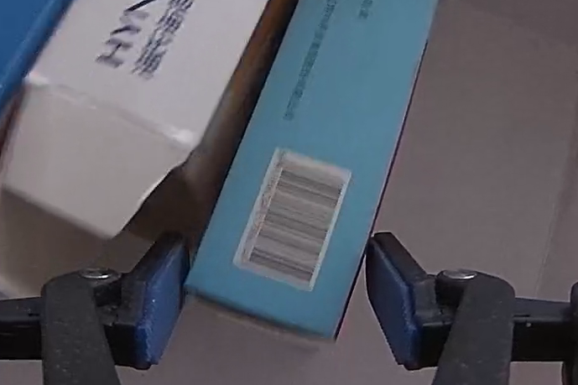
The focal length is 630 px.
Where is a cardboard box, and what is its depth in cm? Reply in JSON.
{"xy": [282, 244], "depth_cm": 14.9}
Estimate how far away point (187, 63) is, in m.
0.138
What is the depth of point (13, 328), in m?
0.082
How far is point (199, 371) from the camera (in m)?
0.203
